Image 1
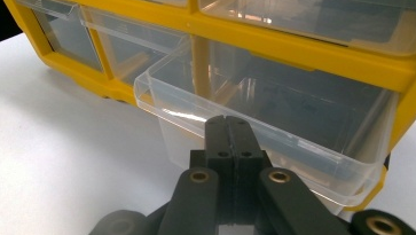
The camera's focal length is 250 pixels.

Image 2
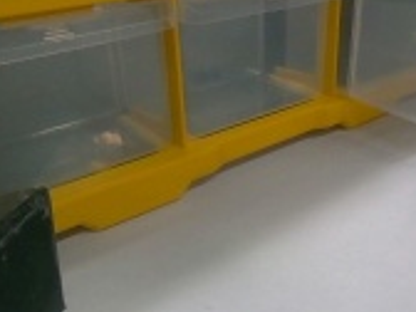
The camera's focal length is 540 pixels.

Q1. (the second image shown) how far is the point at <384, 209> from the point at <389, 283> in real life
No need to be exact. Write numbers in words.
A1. Six centimetres

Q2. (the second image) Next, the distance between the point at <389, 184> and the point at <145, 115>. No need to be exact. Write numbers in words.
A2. Fifteen centimetres

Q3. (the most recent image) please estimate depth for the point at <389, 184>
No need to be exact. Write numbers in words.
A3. Thirty-one centimetres

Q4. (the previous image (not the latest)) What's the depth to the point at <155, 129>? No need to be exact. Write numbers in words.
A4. Twenty-five centimetres

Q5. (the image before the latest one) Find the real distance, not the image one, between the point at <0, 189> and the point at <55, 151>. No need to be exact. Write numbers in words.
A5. Five centimetres

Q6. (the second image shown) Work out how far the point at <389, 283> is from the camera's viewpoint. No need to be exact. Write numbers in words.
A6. Twenty-three centimetres

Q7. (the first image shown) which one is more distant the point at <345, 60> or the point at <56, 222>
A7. The point at <56, 222>

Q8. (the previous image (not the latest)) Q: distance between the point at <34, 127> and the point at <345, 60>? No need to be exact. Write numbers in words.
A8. Twenty-nine centimetres

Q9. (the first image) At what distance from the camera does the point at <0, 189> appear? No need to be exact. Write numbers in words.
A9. Twenty centimetres

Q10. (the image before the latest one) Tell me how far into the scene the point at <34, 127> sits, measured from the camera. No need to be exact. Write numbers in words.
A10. Twenty-six centimetres

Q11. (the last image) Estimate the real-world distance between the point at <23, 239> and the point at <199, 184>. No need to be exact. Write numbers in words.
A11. Twenty-three centimetres

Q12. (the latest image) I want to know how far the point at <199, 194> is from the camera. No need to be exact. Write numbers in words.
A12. Thirty-one centimetres

